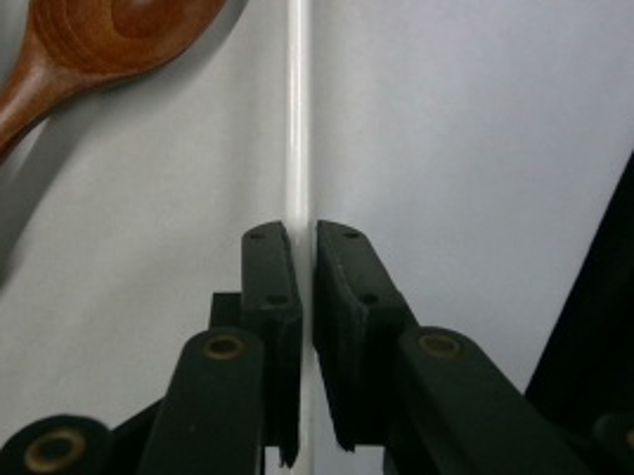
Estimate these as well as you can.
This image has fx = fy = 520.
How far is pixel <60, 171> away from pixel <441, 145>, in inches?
Approx. 3.9 in.

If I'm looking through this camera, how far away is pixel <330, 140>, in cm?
Approx. 13.5 cm.

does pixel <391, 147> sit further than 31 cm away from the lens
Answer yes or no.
No.

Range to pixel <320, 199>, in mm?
Approx. 132 mm.

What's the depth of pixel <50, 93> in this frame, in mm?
Approx. 108 mm.

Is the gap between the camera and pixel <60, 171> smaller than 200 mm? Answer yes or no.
Yes.

